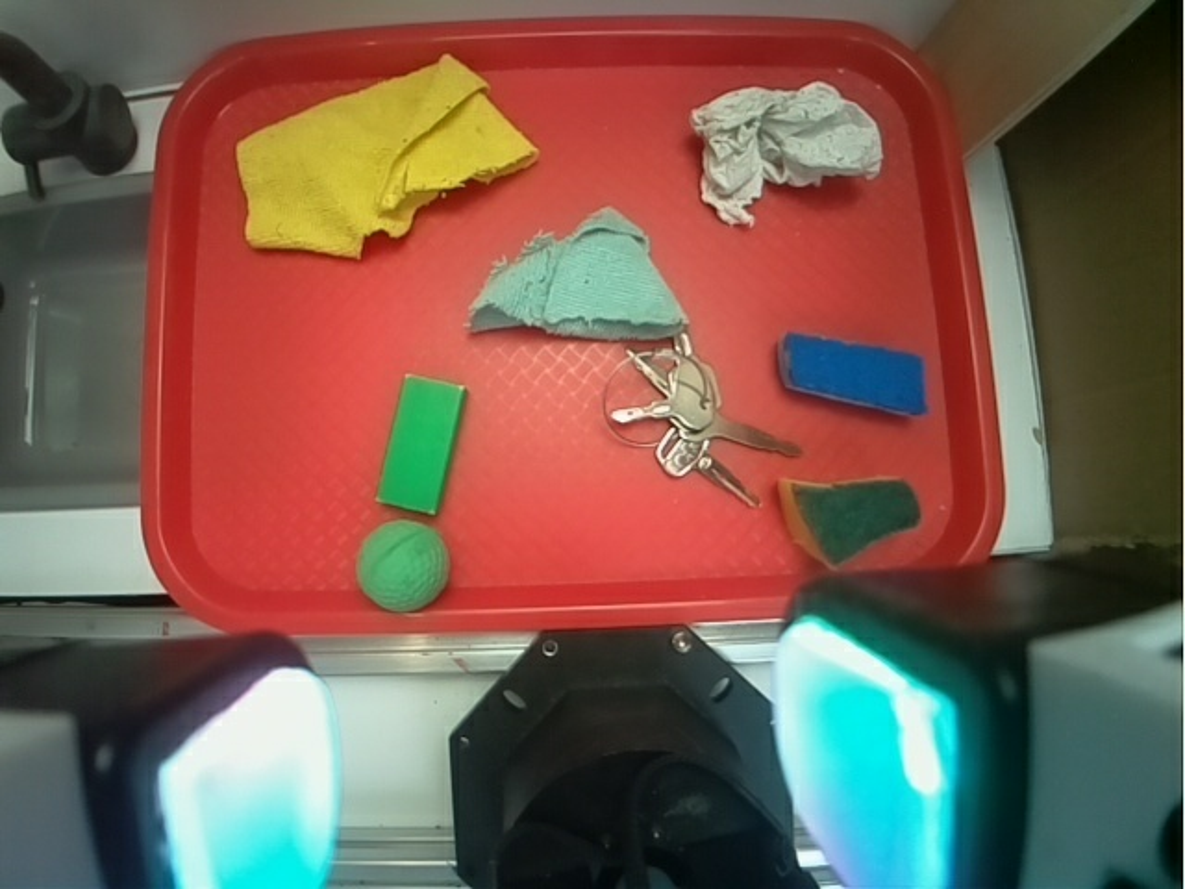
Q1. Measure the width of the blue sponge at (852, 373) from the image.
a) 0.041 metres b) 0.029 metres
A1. b)

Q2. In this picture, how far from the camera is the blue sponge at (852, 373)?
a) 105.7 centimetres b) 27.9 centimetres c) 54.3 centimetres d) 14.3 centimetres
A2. b)

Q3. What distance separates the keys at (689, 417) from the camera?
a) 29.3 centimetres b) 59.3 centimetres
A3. a)

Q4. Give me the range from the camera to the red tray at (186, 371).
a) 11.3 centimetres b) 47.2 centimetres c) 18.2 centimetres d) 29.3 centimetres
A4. d)

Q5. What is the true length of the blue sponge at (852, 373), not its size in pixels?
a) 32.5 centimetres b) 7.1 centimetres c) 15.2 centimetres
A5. b)

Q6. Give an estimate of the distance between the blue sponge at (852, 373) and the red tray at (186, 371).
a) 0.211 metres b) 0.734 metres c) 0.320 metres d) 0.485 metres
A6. c)

